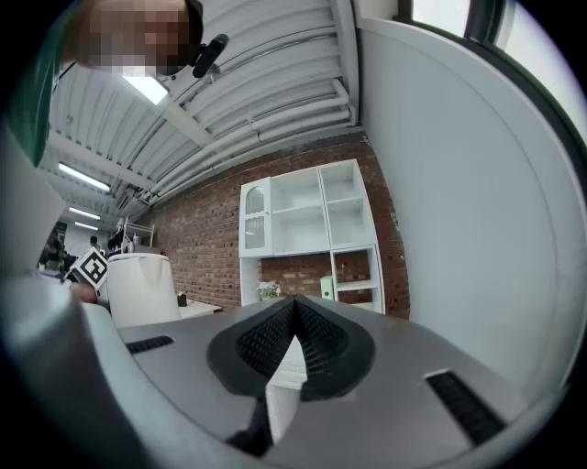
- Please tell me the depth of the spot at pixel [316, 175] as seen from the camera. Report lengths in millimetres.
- Approximately 1121 millimetres
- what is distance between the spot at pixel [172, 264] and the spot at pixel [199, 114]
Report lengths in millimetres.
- Approximately 2258 millimetres
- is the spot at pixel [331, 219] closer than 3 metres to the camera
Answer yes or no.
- Yes
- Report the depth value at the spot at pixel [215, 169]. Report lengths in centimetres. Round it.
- Approximately 186 centimetres
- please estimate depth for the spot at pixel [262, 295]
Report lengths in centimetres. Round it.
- Approximately 97 centimetres
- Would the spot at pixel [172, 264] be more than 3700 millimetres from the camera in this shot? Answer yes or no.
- No
